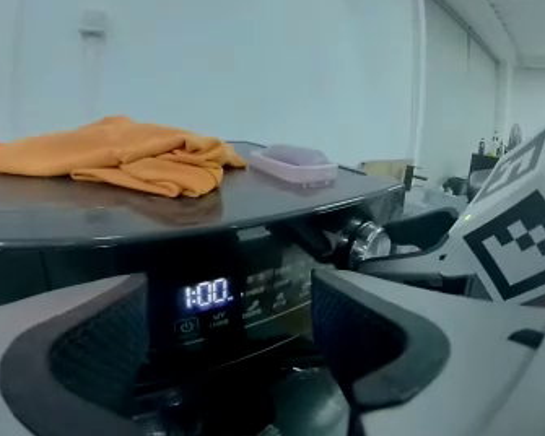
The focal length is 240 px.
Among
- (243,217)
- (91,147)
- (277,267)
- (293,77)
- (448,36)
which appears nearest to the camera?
(243,217)

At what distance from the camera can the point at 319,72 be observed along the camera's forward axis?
1.019 m

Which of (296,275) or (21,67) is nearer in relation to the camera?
(296,275)

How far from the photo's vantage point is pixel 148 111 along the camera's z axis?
726 millimetres

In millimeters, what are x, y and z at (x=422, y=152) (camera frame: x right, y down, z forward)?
(1358, -524, 2031)

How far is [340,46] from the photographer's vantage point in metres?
1.026

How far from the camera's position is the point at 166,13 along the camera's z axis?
0.606 m

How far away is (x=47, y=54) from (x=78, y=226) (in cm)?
84.2

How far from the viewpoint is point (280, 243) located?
200 millimetres

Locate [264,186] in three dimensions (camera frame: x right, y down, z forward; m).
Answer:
(-0.009, -0.034, 0.267)

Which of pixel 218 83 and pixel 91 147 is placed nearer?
pixel 91 147

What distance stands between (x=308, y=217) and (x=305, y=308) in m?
0.094

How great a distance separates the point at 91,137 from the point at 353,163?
1.323 metres

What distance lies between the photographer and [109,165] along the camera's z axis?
22.1 cm

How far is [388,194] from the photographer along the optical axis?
289 millimetres

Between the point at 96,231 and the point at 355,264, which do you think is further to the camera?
the point at 355,264

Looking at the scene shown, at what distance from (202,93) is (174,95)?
0.106 m

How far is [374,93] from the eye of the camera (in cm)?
126.5

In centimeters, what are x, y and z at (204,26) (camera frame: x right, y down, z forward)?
(-23.6, -68.9, 69.1)

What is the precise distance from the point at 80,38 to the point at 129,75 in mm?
216

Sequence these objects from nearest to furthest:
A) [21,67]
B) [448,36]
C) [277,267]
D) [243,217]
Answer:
1. [243,217]
2. [277,267]
3. [21,67]
4. [448,36]

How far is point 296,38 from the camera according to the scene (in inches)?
35.16

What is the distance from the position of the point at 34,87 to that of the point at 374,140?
1651 mm
